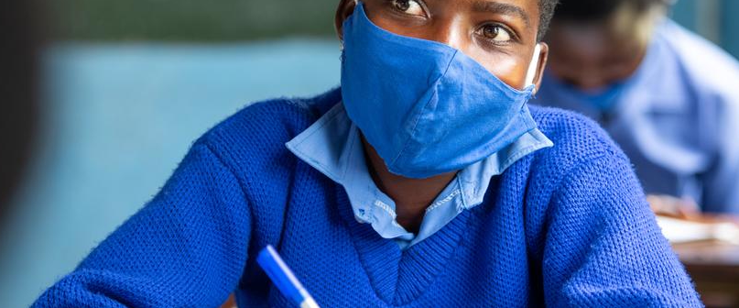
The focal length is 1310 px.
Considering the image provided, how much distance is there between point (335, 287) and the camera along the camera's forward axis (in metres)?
1.31

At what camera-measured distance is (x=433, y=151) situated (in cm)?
126

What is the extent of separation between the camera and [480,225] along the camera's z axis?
1.32m

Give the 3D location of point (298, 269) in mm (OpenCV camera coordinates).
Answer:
(-71, 117, 1324)

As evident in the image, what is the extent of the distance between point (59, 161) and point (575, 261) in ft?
9.91

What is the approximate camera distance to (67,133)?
13.2 feet

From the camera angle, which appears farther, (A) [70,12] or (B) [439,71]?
(A) [70,12]

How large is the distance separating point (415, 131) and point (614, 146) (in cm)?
24

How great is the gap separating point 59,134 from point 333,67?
2.86 ft

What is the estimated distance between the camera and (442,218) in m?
1.31

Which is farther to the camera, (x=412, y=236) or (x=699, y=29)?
(x=699, y=29)

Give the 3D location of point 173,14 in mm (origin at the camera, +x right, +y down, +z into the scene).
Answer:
(-585, -417, 3919)

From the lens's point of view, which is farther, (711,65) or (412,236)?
(711,65)

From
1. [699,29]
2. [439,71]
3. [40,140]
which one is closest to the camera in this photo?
[40,140]

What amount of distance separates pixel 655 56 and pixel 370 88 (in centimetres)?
216

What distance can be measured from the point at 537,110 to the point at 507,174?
10 centimetres

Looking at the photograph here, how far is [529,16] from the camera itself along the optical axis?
127cm

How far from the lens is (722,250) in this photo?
8.88ft

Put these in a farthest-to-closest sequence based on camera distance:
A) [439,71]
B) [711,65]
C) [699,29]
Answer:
[699,29] > [711,65] > [439,71]

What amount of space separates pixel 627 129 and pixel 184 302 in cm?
215

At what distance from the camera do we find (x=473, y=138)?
127 centimetres

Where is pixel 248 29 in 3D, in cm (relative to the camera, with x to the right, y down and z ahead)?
(-36, -37, 390)

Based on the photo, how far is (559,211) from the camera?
50.0 inches
